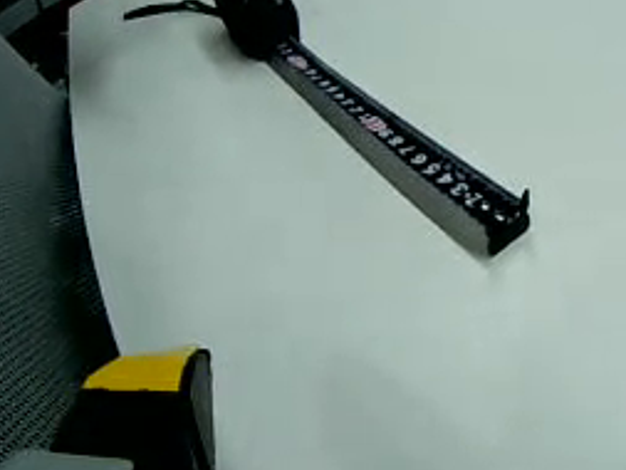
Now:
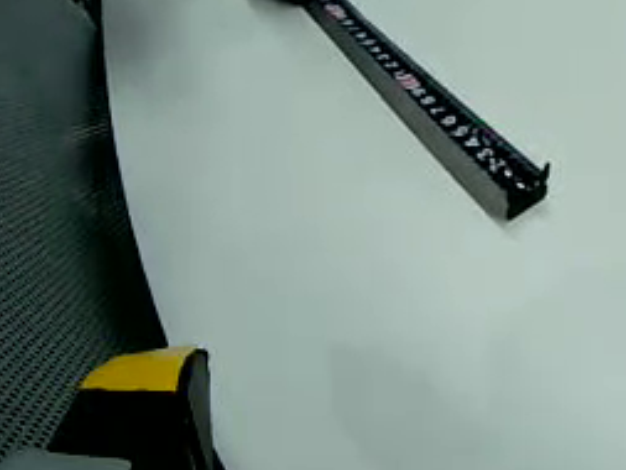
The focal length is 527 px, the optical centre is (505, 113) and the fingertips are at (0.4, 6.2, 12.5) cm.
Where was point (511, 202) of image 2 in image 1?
[492, 237]
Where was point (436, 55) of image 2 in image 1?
[400, 96]
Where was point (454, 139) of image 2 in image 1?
[426, 178]
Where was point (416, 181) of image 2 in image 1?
[391, 224]
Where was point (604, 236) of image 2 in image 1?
[594, 260]
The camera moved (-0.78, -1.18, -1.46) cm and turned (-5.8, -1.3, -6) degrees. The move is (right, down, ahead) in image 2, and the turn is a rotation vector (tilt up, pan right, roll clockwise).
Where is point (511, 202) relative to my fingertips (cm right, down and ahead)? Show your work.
Match in image 1: (492, 237)
Lens distortion: small
With the camera's turn undone = (492, 237) rotated by (5.8, 1.3, 6) degrees = (494, 180)
Shift in y = 180 - 202 = -22 px
Pixels from centre = 180 - 113 = 67 px
Depth = (focal length · move down - pixels from centre · move ahead) / shift = (527 · (-1.18) - 67 · (-1.46)) / (-22) = (-621.86 - (-97.82)) / (-22) = -524.04 / (-22) = 23.8 cm
Right of the camera = (x - centre x) · depth / focal length = (511 - 505) · 23.8 / 527 = 0.3 cm
Down from the camera = (y - centre y) · depth / focal length = (202 - 113) · 23.8 / 527 = 4.0 cm
From the fingertips = (right, down, depth) - fingertips = (0.3, 4.0, 23.8) - (0.4, 6.2, 12.5) = (-0.1, -2.2, 11.3) cm
Would the fingertips close on that exact spot? no
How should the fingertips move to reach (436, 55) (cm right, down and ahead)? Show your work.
Match in image 1: (400, 96)
Lens distortion: small
With the camera's turn undone = (400, 96) rotated by (5.8, 1.3, 6) degrees = (417, 32)
Shift in y = 32 - 55 = -23 px
Pixels from centre = 32 - 113 = -81 px
Depth = (focal length · move down - pixels from centre · move ahead) / shift = (527 · (-1.18) - (-81) · (-1.46)) / (-23) = (-621.86 - 118.26) / (-23) = -740.12 / (-23) = 32.2 cm
Right of the camera = (x - centre x) · depth / focal length = (436 - 505) · 32.2 / 527 = -4.2 cm
Down from the camera = (y - centre y) · depth / focal length = (55 - 113) · 32.2 / 527 = -3.5 cm
From the fingertips = (right, down, depth) - fingertips = (-4.2, -3.5, 32.2) - (0.4, 6.2, 12.5) = (-4.6, -9.7, 19.7) cm
Would the fingertips close on that exact spot? no
